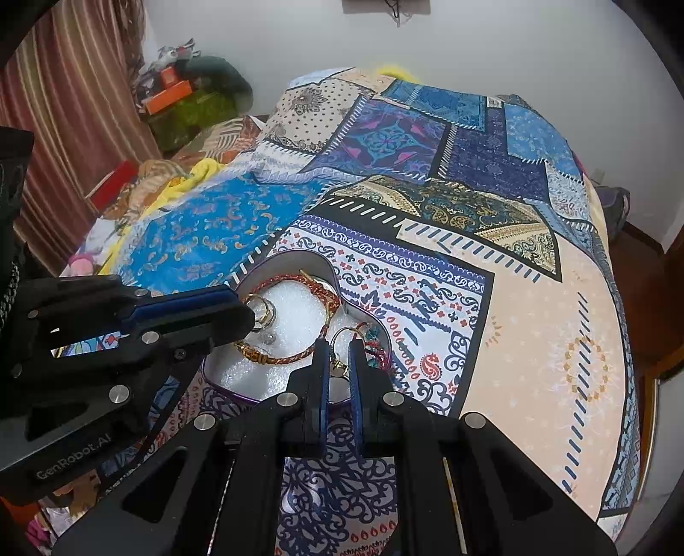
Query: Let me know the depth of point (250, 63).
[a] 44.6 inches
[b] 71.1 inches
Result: [a]
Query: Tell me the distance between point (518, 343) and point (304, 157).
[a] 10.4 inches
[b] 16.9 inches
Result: [b]
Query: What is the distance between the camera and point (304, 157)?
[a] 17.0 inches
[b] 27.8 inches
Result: [a]
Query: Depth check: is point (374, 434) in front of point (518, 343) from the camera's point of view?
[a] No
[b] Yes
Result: [b]
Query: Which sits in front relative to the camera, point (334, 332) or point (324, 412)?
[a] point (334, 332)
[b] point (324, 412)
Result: [b]
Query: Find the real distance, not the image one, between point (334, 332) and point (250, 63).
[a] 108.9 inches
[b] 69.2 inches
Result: [b]
